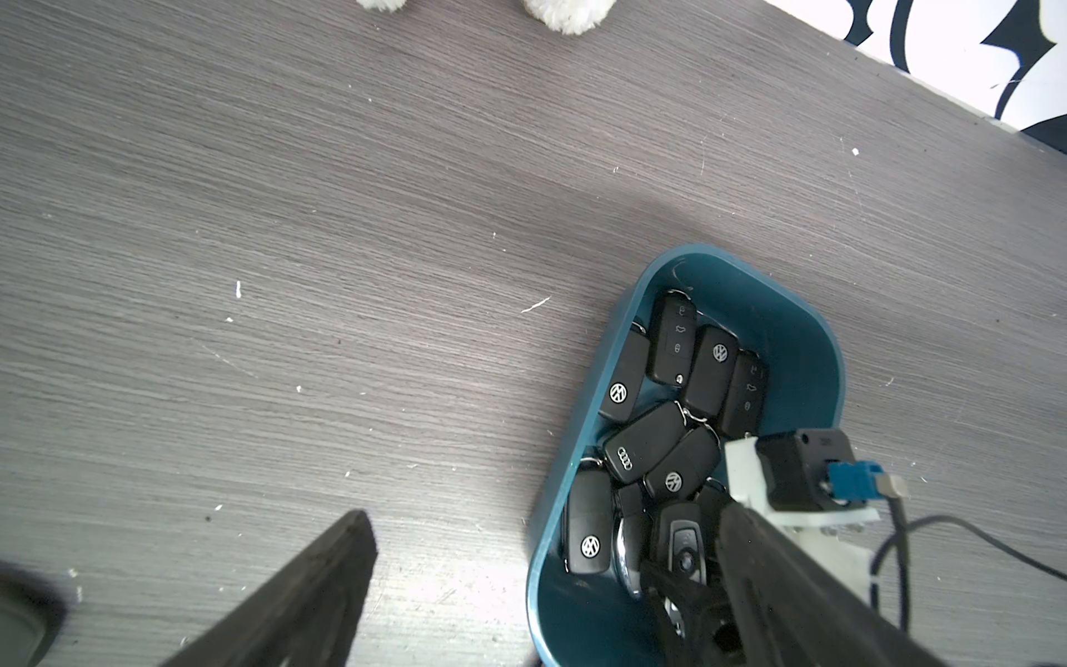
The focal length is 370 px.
Okay, and how long is the black car key seen at (676, 311)?

6.5 centimetres.

